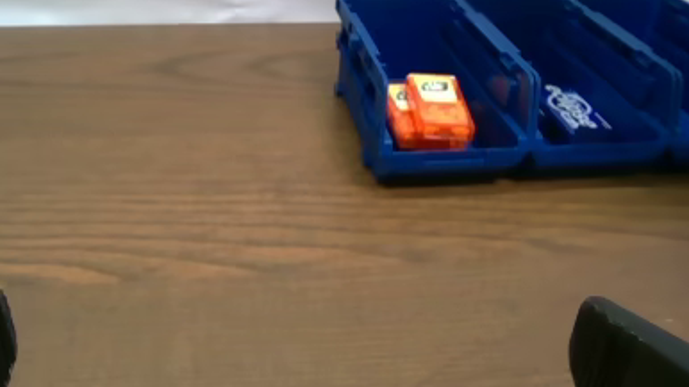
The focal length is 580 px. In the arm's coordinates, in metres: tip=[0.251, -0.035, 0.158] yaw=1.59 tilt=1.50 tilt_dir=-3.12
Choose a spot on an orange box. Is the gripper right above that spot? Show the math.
Orange box: at (441, 115)
Spot straight below the gripper: below the image
Error right in the image ≈ 0.094 m
Error up in the image ≈ 0.274 m
Image right, in the arm's axes = (cos(yaw), sin(yaw)) = (cos(1.59), sin(1.59)) = (-0.019, 1.000)
Image up, in the arm's axes = (-sin(yaw), cos(yaw)) = (-1.000, -0.019)
Move = error right × image right + error up × image up = 0.094 × (-0.019, 1.000) + 0.274 × (-1.000, -0.019) = (-0.276, 0.089) m
Target = tip + move = (0.251, -0.035) + (-0.276, 0.089) = (-0.025, 0.054) m
Distance to move = √((-0.276)² + 0.089²) = 0.290 m
Lined up (within 0.02 m)? 0.290 ≥ 0.02, so no
